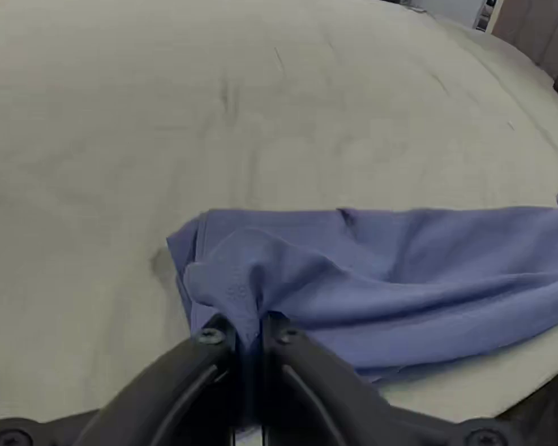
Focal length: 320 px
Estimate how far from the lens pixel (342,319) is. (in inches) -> around 6 in
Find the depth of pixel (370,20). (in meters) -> around 0.68 m
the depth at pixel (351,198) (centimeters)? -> around 27 cm
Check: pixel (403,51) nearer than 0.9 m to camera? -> yep
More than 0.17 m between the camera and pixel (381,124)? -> yep
